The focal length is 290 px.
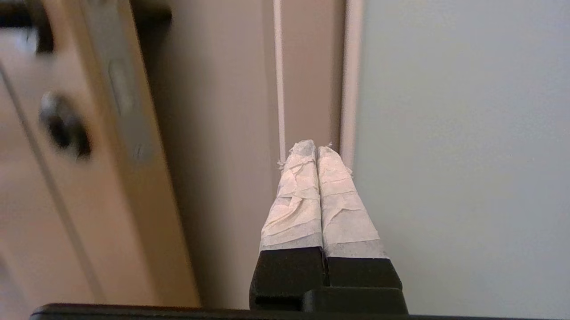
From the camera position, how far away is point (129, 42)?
0.209m

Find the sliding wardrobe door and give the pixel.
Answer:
(463, 147)
